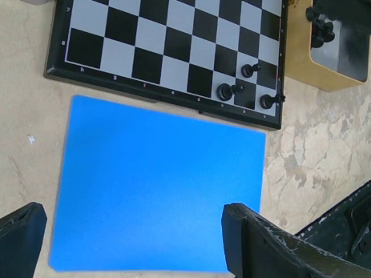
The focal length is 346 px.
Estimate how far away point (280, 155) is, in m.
0.440
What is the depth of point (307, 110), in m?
0.467
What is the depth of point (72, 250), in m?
0.312
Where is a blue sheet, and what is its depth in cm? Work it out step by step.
Location: (159, 185)
Endpoints: (149, 270), (171, 114)
Size in the image = √((171 − 149)² + (270 − 114)²) = 158 px
Real size ≈ 16.0 cm
Distance = focal length × real size / size in the image = 346 × 16.0 / 158 = 35.0 cm
